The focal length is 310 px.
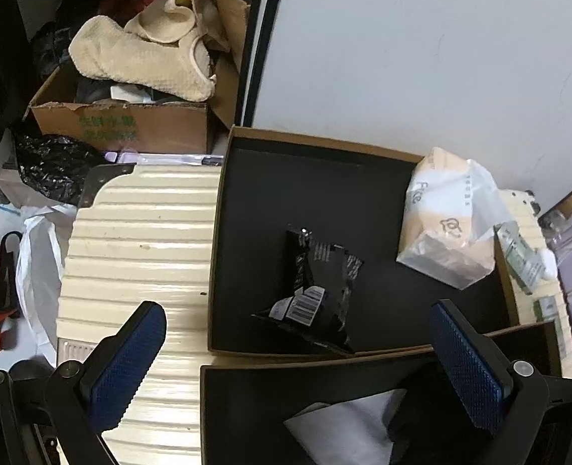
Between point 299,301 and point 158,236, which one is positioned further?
point 158,236

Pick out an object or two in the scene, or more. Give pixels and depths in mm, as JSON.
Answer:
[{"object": "paper bag", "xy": [449, 223], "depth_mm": 252}, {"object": "foil packet", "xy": [318, 284], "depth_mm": 219}, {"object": "ribbed suitcase", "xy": [132, 233], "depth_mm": 262}]

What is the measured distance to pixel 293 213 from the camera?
0.980 ft

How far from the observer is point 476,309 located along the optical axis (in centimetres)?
28.2

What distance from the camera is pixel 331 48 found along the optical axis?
255mm

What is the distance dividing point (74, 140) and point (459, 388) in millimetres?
581

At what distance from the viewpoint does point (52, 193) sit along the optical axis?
42.5 cm

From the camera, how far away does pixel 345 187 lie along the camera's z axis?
0.33 meters

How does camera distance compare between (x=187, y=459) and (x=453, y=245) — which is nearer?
(x=187, y=459)

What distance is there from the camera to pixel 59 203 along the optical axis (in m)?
0.43

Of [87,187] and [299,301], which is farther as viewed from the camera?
[87,187]

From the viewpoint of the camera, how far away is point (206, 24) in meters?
0.39

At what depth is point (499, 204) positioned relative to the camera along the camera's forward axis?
9.29 inches

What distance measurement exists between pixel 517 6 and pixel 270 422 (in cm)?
44.3

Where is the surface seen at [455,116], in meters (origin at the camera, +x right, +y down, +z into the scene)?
(0.211, -0.142, 0.320)

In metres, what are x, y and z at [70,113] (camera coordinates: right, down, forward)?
(-0.343, -0.180, 0.371)

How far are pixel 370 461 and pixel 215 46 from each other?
1.888 feet

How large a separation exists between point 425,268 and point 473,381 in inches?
8.94
